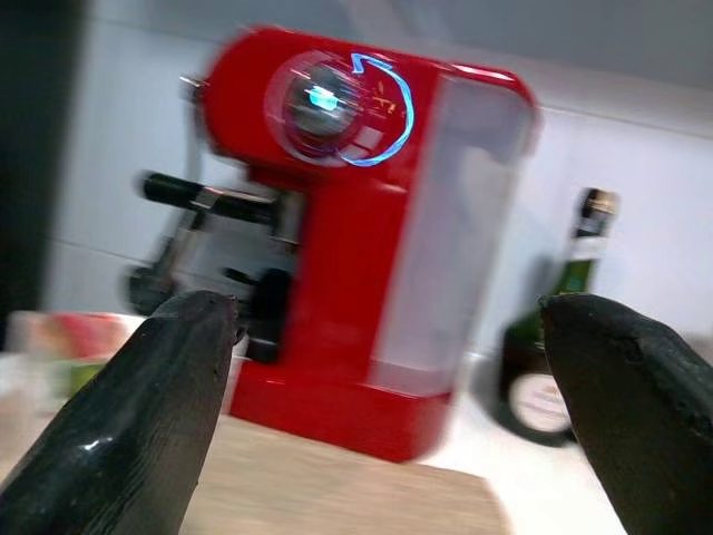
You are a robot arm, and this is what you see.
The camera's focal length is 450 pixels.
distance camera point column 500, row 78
298 mm
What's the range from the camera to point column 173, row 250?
355 mm
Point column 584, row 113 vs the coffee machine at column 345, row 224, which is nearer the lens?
The coffee machine at column 345, row 224
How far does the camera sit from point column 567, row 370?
90 mm
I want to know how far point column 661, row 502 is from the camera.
66 mm
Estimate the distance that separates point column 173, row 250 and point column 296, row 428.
167 mm
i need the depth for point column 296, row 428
327 mm
